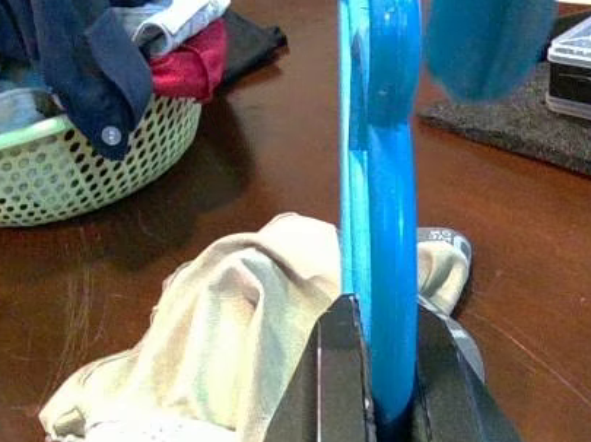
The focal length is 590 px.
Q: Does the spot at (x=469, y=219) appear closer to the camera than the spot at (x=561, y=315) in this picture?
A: no
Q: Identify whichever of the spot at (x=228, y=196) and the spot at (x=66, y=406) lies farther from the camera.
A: the spot at (x=228, y=196)
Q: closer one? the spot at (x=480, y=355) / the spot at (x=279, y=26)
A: the spot at (x=480, y=355)
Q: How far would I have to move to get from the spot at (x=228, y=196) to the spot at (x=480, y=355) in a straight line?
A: 24.1 cm
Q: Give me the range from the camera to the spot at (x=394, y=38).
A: 6.9 cm
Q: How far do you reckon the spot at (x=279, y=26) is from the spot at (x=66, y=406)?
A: 60.4 cm
